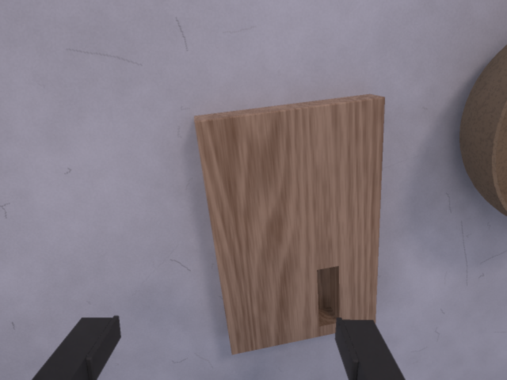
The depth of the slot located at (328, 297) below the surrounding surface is 0.5 inches.
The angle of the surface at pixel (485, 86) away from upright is 14 deg.
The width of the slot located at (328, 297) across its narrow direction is 0.5 inches.
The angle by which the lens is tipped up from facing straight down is 23 deg.
